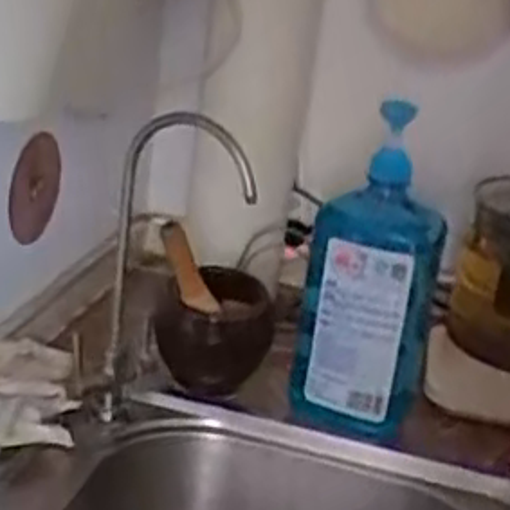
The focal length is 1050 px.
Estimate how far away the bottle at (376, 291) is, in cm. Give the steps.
Edges: (404, 99), (344, 432)
Physical size ≈ 29.5 cm
Size in the image = sqrt((404 - 344)^2 + (432 - 99)^2) = 338 px
Distance = focal length * physical size / size in the image = 1050 * 29.5 / 338 = 91.6 cm
